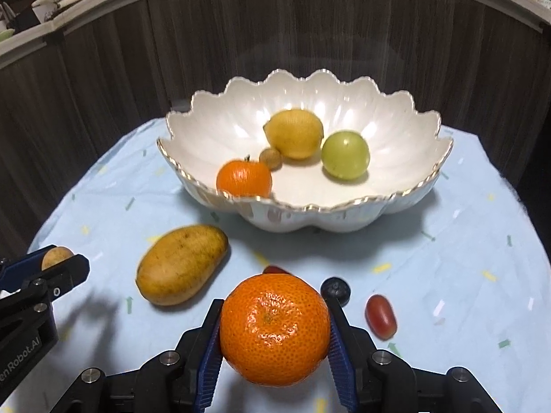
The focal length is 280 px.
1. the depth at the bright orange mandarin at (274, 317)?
Roughly 9.1 centimetres.
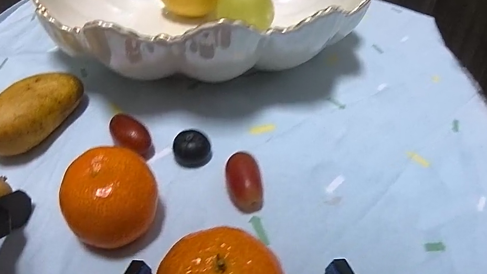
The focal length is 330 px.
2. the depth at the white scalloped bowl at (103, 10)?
Roughly 27.0 centimetres.
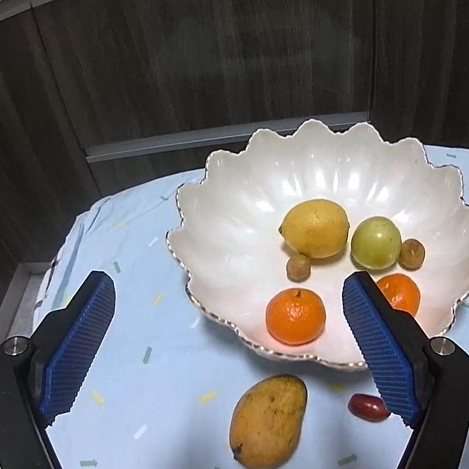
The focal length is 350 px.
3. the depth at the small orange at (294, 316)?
Roughly 24.3 centimetres.
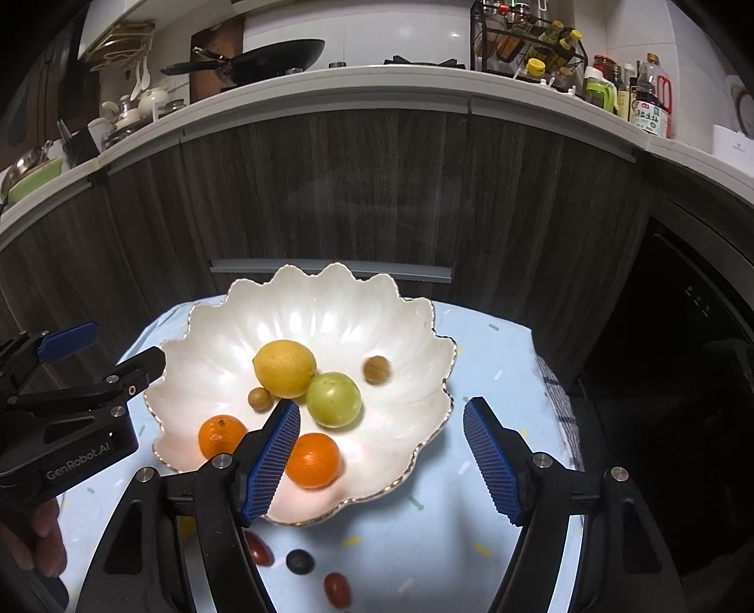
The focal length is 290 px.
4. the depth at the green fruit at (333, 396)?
Roughly 23.1 centimetres.
